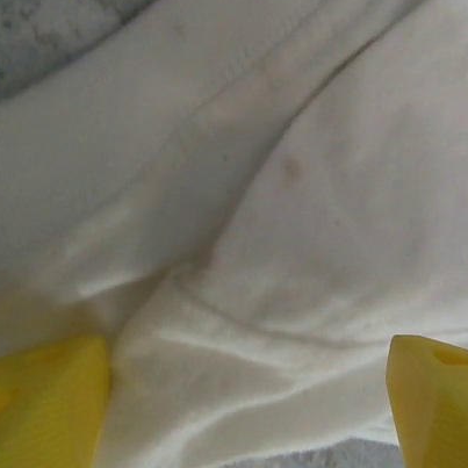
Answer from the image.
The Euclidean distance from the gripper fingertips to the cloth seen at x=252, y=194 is 0.038 metres.
